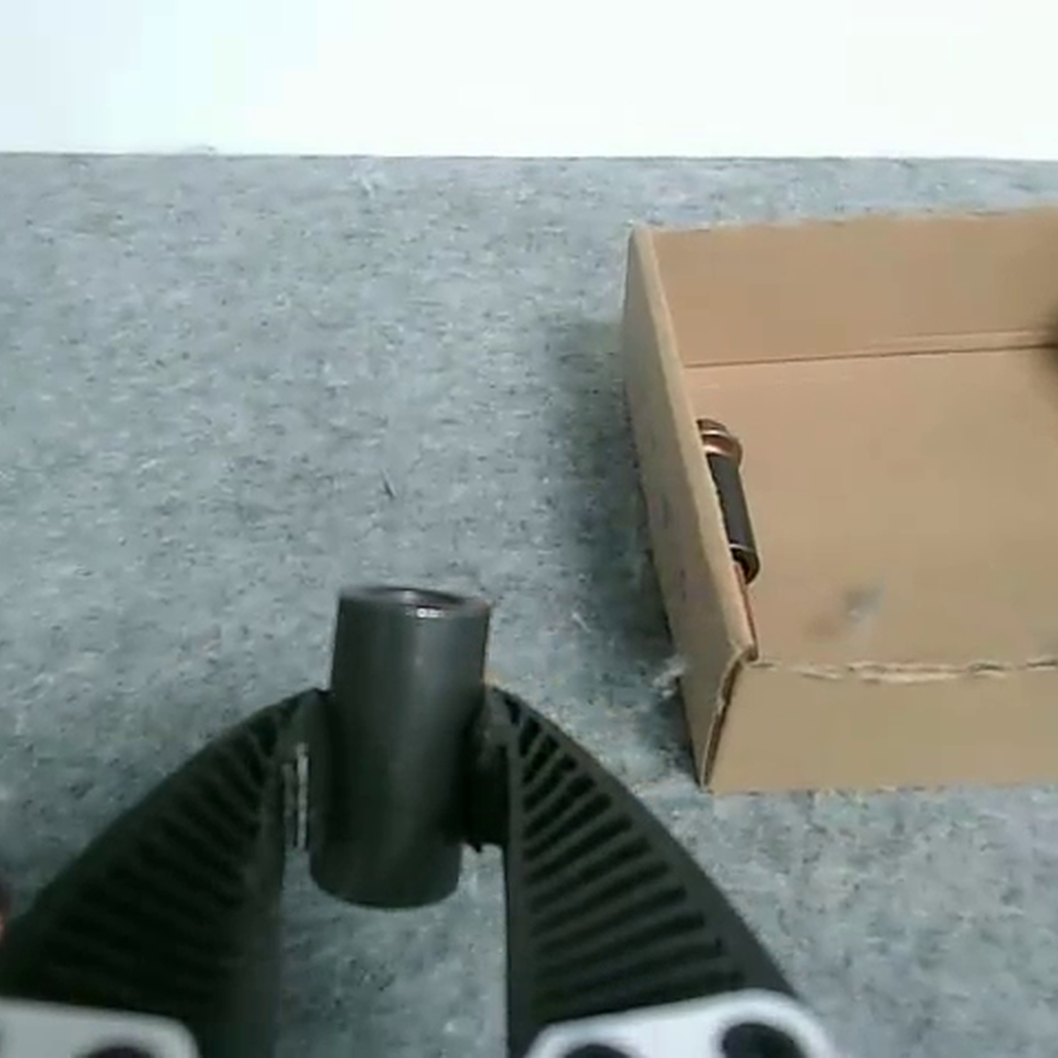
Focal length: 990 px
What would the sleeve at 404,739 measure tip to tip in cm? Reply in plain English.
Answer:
The longest measurement of the sleeve at 404,739 is around 3.7 centimeters.
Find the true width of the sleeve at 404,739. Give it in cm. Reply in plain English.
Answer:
Edge to edge, the sleeve at 404,739 spans 1.8 centimeters.
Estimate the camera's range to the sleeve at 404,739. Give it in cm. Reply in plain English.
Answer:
Seen from the camera, the sleeve at 404,739 lies at a depth of 11.4 centimeters.
